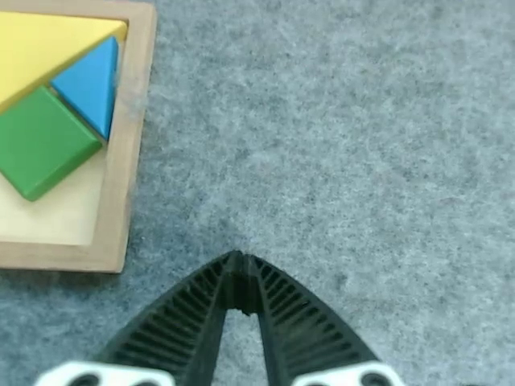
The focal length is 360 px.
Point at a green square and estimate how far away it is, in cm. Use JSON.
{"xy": [45, 142], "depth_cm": 14.2}
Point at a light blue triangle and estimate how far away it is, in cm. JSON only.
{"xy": [84, 84], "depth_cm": 15.1}
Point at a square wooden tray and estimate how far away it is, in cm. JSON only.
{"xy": [102, 255], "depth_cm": 13.4}
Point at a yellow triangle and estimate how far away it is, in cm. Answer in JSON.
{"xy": [40, 44], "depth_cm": 15.4}
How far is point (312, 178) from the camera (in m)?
0.155
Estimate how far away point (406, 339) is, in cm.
14.1
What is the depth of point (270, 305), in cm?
9.8
